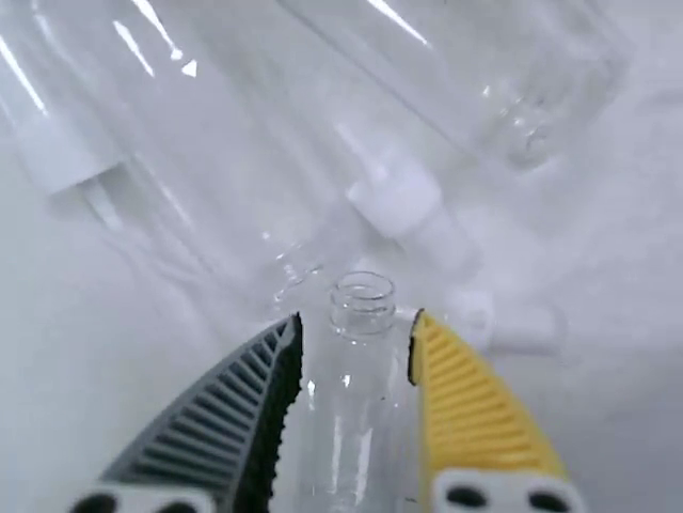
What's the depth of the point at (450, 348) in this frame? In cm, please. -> 11.3 cm.
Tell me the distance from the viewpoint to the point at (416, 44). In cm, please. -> 14.3 cm.
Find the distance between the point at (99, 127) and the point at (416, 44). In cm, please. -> 9.8 cm.
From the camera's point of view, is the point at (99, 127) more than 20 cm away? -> No.
